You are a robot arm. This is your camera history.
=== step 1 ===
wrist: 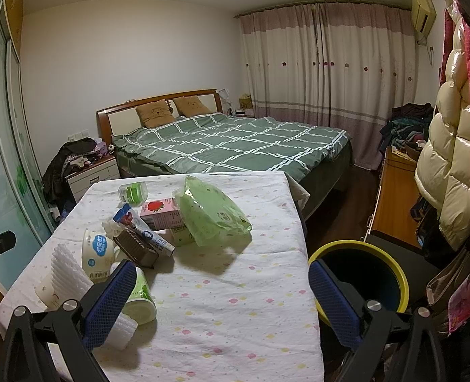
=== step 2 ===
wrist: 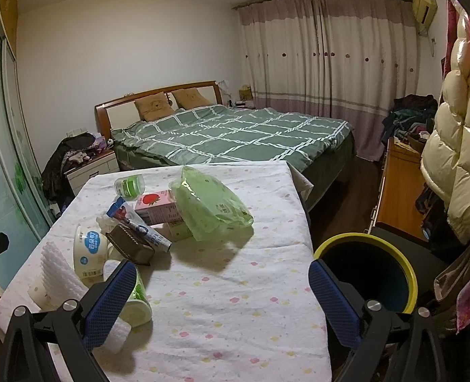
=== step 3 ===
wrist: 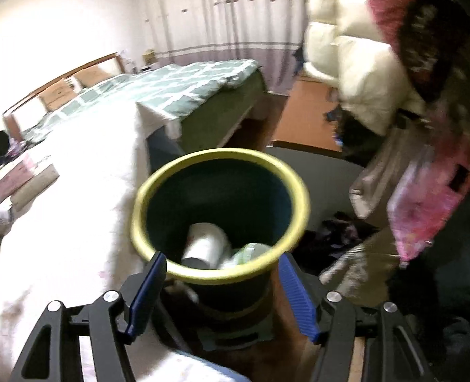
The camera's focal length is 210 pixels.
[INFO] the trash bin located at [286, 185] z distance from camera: 11.8 inches
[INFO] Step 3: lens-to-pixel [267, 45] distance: 92.2 inches
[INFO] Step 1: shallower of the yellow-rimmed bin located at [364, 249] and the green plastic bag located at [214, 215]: the green plastic bag
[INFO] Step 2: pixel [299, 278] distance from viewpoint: 10.6 inches
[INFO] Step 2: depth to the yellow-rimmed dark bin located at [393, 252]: 13.4 inches
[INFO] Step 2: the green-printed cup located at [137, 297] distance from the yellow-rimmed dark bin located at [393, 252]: 19.0 inches
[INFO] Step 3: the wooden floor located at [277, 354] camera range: 23.7 inches
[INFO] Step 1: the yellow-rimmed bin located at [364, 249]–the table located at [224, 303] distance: 13.9 inches
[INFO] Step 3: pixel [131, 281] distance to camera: 3.1 inches
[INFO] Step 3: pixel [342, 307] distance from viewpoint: 2.5 inches
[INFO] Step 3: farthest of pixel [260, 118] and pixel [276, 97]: pixel [276, 97]
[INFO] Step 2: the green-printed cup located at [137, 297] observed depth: 7.7 inches
